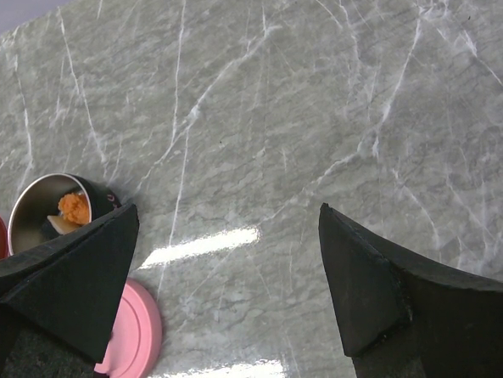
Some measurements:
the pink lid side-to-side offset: Left by 107 millimeters
